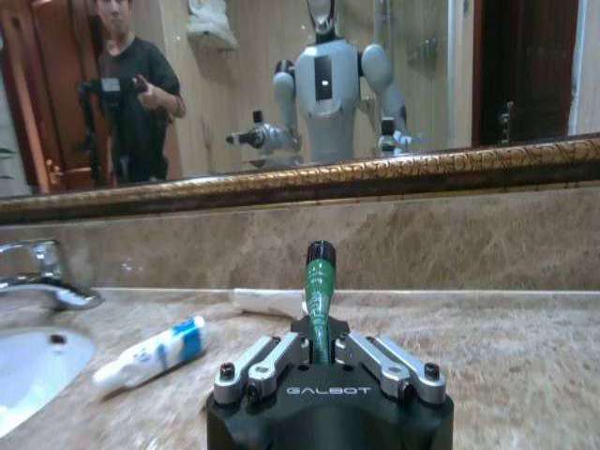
How much farther from the camera is the point at 27,232 than the point at 567,427? Tell me briefly.
About 45.6 cm.
Estimate the distance that separates the point at 472,296 and the point at 283,135. Tell me briefly.
Straight line: 96.6 cm.
The point at 480,202 is how far from the point at 567,427? Tell me briefly.
I get 26.6 cm.
Taking depth into account, what's the distance between the point at 196,395 and the point at 27,232? Tell me briefly.
I'd say 66.2 cm.
Where along the depth axis is the point at 472,296, counting from the camera? Tell me briefly.
The camera is 49.8 cm from the point at 472,296.
